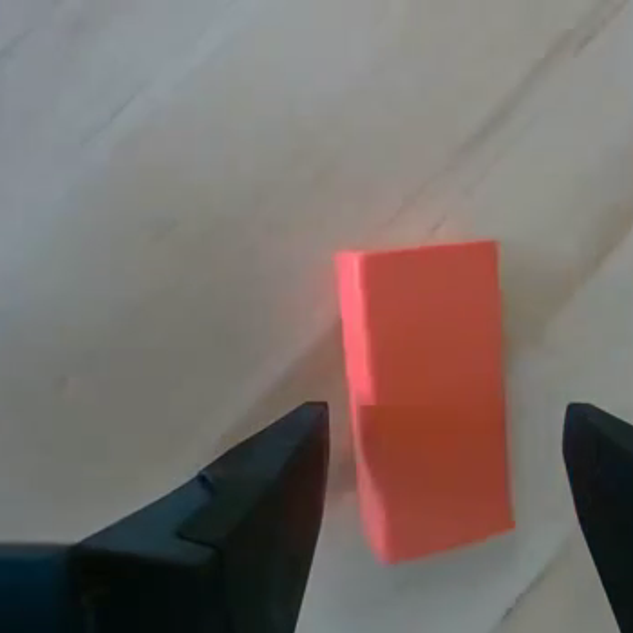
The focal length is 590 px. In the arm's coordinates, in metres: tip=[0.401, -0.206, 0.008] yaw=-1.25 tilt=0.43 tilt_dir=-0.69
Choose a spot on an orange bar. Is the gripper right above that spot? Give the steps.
Orange bar: at (424, 398)
Spot straight below the gripper: (444, 425)
Error right in the picture: about -0.004 m
Error up in the picture: about 0.006 m
Picture right, in the arm's axes = (cos(yaw), sin(yaw)) = (cos(-1.25), sin(-1.25)) = (0.315, -0.949)
Picture up, in the arm's axes = (-sin(yaw), cos(yaw)) = (0.949, 0.315)
Move = error right * picture right + error up * picture up = -0.004 * (0.315, -0.949) + 0.006 * (0.949, 0.315) = (0.004, 0.006) m
Goal = tip + move = (0.401, -0.206) + (0.004, 0.006) = (0.405, -0.200) m
Length of the move = sqrt(0.004^2 + 0.006^2) = 0.007 m
Lined up (within 0.02 m)? 0.007 < 0.02, so yes
